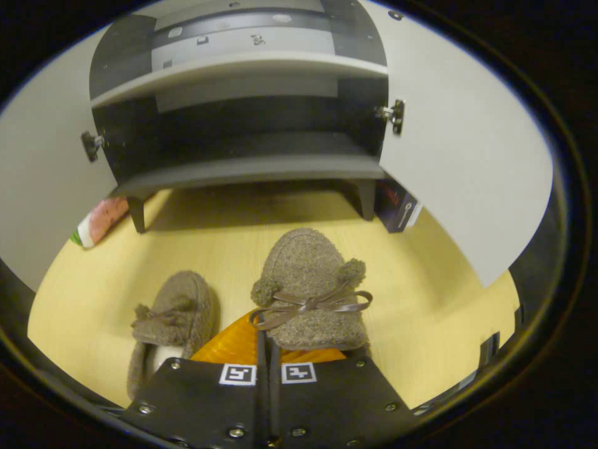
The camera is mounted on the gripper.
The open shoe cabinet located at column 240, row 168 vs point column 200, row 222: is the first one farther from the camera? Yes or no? no
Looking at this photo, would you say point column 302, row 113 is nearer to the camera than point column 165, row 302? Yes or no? no
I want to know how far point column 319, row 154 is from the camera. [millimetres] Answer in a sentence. By my estimate, point column 319, row 154 is 337 mm from the camera.
